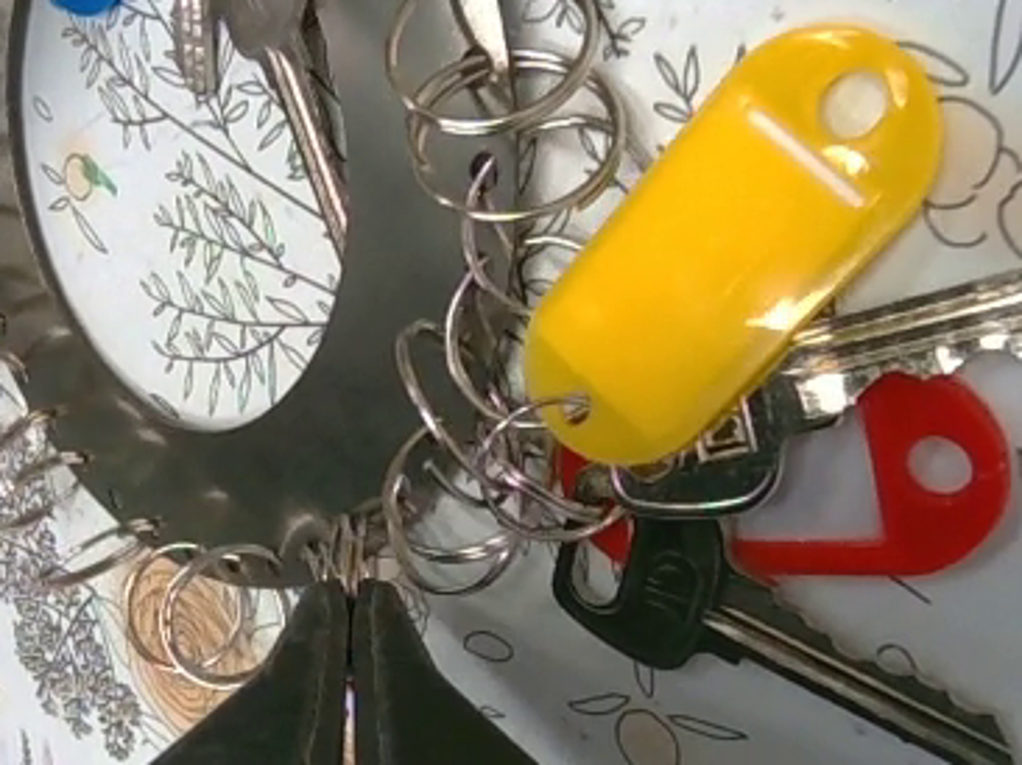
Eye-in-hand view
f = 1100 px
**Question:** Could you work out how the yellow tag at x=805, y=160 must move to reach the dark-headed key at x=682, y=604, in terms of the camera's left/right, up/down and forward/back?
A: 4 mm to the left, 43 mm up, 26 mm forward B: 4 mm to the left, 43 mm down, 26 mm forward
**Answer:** B

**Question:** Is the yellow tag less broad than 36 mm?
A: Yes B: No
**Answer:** A

